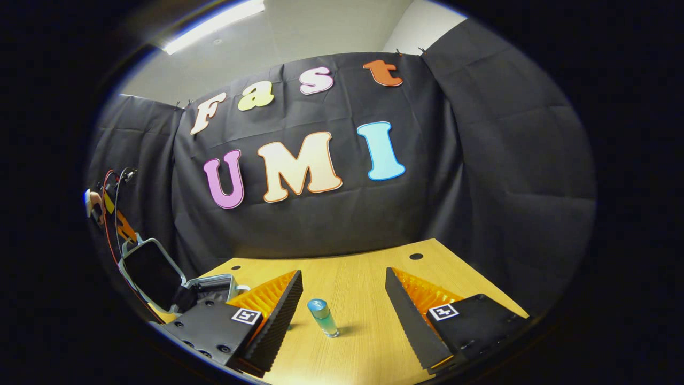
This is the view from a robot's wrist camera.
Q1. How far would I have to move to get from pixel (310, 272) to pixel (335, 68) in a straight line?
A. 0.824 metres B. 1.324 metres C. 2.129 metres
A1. B

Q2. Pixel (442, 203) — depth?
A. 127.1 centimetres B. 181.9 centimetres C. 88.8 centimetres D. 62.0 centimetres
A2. C

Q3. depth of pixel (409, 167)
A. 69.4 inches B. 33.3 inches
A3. B

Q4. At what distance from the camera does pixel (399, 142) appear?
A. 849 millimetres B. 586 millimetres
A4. A

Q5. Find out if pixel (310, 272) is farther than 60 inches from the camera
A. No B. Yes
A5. A

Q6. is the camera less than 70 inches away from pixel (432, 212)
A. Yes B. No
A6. A

